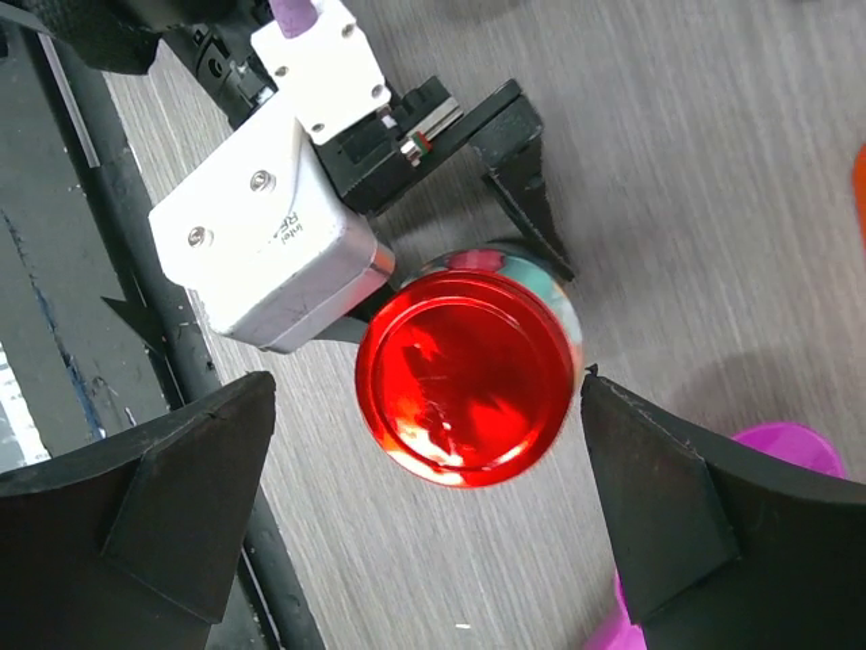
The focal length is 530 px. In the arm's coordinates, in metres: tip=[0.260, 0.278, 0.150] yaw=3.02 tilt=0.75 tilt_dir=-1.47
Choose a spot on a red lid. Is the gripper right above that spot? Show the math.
Red lid: at (464, 371)
Where the gripper would land: (425, 388)
Gap right in the image ≈ 0.011 m
Gap up in the image ≈ 0.005 m
Image right, in the arm's axes = (cos(yaw), sin(yaw)) = (cos(3.02), sin(3.02)) = (-0.993, 0.121)
Image up, in the arm's axes = (-sin(yaw), cos(yaw)) = (-0.121, -0.993)
Move = gap right × image right + gap up × image up = 0.011 × (-0.993, 0.121) + 0.005 × (-0.121, -0.993) = (-0.012, -0.004) m
Goal = tip + move = (0.260, 0.278) + (-0.012, -0.004) = (0.248, 0.274) m
Length of the move = √((-0.012)² + (-0.004)²) = 0.013 m
Lined up (within 0.02 m)? 0.013 < 0.02, so yes
